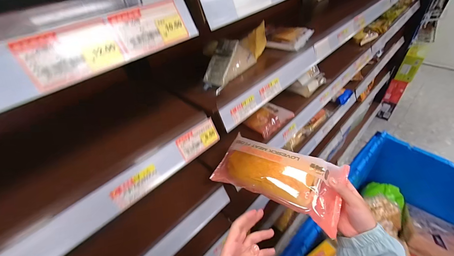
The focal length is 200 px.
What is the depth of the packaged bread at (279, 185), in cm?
37.9
